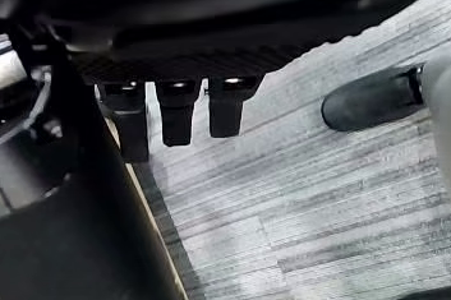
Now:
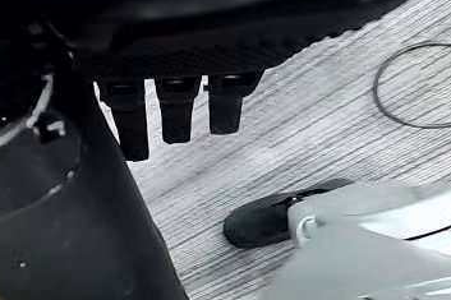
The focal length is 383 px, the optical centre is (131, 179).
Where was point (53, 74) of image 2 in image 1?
on the gripper
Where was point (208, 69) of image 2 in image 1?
on the gripper
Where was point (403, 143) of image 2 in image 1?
out of view
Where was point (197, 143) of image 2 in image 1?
hidden
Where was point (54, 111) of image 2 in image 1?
on the gripper
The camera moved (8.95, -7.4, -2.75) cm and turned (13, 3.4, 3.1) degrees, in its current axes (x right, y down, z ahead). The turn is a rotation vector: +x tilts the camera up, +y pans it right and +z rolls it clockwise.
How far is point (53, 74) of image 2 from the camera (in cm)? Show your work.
In image 1: it moves with the camera, so can't triangulate
Estimated depth ≈ 6.8 cm
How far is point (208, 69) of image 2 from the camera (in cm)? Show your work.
In image 1: it moves with the camera, so can't triangulate
Estimated depth ≈ 7.1 cm
